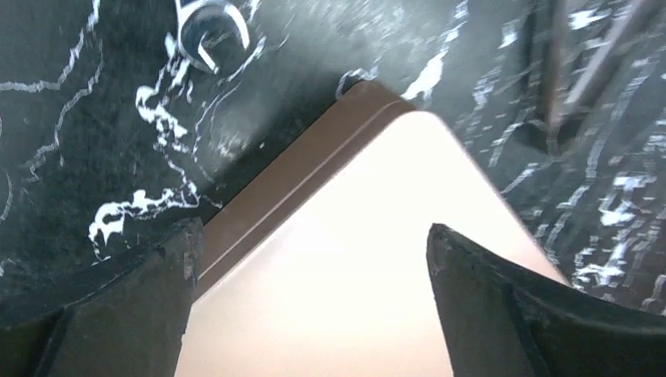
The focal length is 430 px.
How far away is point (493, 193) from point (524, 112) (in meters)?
0.091

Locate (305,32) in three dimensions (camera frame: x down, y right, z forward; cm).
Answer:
(-7.6, -1.3, 20.9)

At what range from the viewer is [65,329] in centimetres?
7.0

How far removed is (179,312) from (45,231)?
0.146 m

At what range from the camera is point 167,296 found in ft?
0.384

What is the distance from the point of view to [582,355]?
64 mm

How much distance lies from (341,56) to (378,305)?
0.123 meters

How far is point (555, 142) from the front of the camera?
0.269 m

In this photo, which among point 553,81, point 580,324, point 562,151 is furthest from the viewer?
point 562,151

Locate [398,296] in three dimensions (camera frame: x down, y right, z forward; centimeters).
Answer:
(5.0, 3.0, 20.2)

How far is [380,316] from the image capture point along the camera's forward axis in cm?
20.5

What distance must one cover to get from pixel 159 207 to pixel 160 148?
3.4 centimetres

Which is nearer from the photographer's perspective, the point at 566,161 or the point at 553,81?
the point at 553,81

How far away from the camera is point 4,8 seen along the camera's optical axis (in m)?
0.178

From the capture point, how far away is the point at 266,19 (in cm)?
20.3

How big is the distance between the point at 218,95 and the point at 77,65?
6.5cm

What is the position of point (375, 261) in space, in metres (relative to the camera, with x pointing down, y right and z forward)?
(0.032, 0.018, 0.192)

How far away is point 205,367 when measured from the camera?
0.198 meters

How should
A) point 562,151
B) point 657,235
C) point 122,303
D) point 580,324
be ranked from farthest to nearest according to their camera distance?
point 657,235 > point 562,151 > point 122,303 > point 580,324

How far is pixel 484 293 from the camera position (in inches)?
3.96

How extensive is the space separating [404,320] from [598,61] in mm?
186

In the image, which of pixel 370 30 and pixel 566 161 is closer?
pixel 370 30

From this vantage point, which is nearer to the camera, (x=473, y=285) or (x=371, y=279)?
(x=473, y=285)
